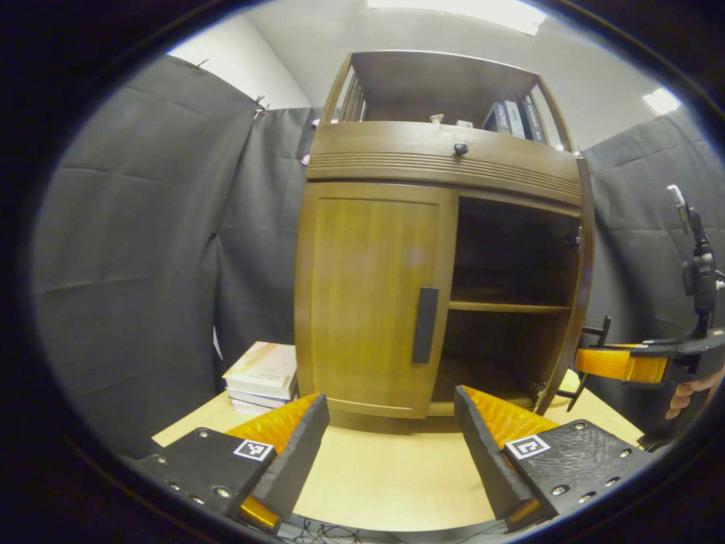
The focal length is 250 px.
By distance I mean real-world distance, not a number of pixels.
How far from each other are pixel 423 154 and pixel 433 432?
0.732 meters

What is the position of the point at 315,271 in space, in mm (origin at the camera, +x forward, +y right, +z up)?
(443, -88, 1)

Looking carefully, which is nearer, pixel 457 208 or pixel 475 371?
pixel 457 208

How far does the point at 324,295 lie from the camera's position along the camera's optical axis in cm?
44.5

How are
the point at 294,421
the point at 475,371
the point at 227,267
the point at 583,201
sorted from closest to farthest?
1. the point at 294,421
2. the point at 583,201
3. the point at 475,371
4. the point at 227,267

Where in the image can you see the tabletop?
(389, 476)

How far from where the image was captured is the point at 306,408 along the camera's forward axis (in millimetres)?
120

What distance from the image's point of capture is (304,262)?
1.458 feet

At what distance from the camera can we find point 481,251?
0.727 metres

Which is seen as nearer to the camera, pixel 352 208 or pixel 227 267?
pixel 352 208

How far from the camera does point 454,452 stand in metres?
0.382

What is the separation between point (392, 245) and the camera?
415 millimetres

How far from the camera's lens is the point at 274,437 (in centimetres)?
8.4

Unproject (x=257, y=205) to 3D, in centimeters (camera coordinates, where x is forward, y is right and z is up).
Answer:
(97.9, -47.8, 33.5)

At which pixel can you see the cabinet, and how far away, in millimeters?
[434, 249], 402 millimeters

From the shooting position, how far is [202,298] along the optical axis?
2.690 ft

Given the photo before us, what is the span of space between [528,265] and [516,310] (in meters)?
0.317

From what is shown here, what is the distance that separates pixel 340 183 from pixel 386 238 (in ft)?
0.483

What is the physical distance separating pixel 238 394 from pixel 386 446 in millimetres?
400
